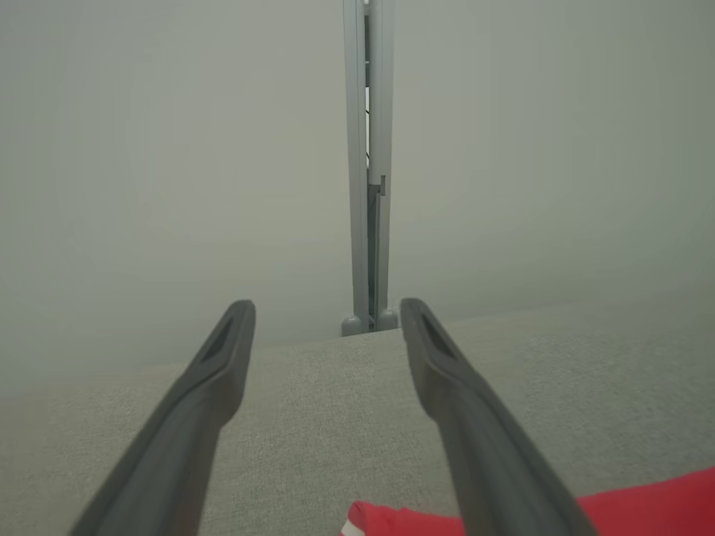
[request] Say the depth of the spot at x=104, y=434.
[reply] Approximately 0.280 m.
[request] How far off is the spot at x=207, y=62 from the spot at x=372, y=78?
[reply] Approximately 0.255 m.
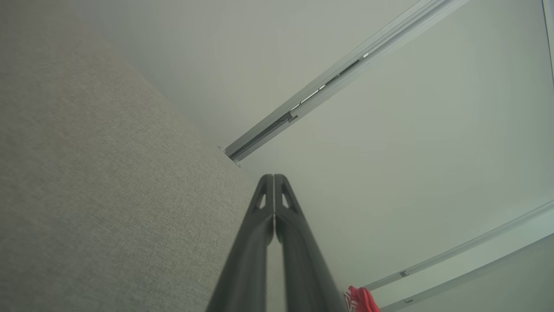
[request] Say the depth of the spot at x=180, y=17.
[reply] Approximately 0.551 m.
[request] How far off is the spot at x=244, y=195 from the spot at x=398, y=266?
[reply] Approximately 1.047 m.
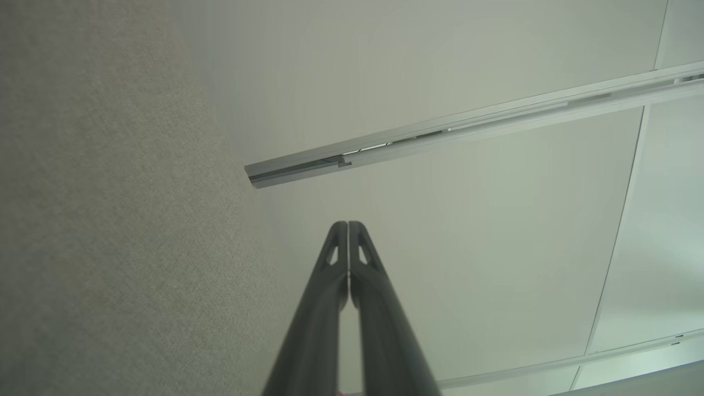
[request] Say the depth of the spot at x=147, y=48.
[reply] Approximately 0.227 m.
[request] How far off is the spot at x=505, y=287 from the spot at x=549, y=76?
[reply] Approximately 0.635 m.
